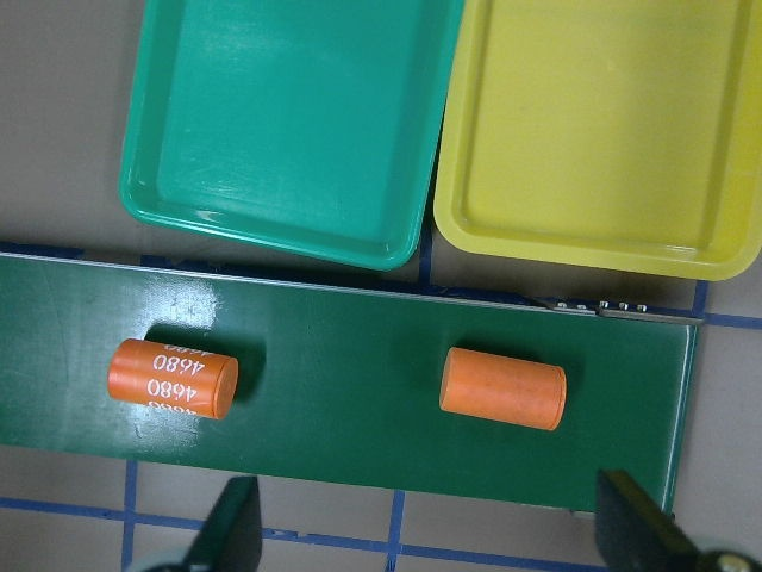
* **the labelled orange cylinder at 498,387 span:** 8.8 centimetres
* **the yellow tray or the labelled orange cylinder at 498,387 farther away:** the yellow tray
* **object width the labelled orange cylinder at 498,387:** 4.6 centimetres
